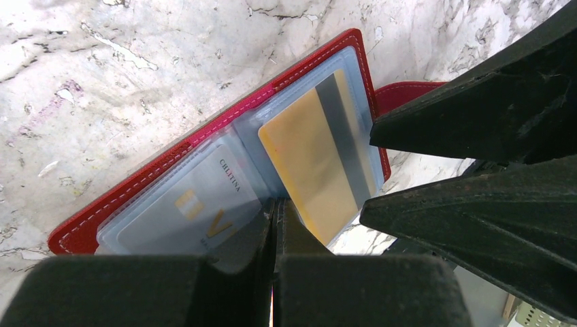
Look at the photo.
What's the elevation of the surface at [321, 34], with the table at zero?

The surface at [321, 34] is 0 centimetres above the table.

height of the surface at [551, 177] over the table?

Relative to the table, the height of the surface at [551, 177] is 10 centimetres.

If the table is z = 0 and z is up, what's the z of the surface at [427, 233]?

Measured up from the table, the surface at [427, 233] is at 7 centimetres.

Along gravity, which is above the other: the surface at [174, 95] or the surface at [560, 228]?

The one that's higher is the surface at [560, 228].

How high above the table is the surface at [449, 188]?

Relative to the table, the height of the surface at [449, 188] is 8 centimetres.

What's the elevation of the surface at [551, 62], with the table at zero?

Measured up from the table, the surface at [551, 62] is at 8 centimetres.

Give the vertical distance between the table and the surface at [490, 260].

Relative to the table, the height of the surface at [490, 260] is 9 centimetres.

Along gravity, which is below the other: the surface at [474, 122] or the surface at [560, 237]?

Of the surface at [474, 122] and the surface at [560, 237], the surface at [474, 122] is lower.

